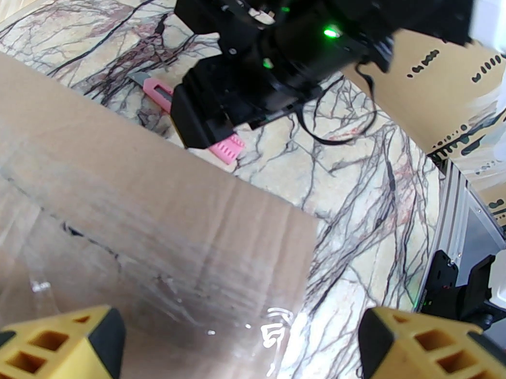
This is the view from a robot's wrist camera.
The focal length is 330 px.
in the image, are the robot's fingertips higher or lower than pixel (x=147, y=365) higher
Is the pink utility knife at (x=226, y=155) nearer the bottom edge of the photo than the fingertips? no
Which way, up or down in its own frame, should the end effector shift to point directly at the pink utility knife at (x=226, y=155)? down
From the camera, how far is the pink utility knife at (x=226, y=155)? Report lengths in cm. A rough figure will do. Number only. 36
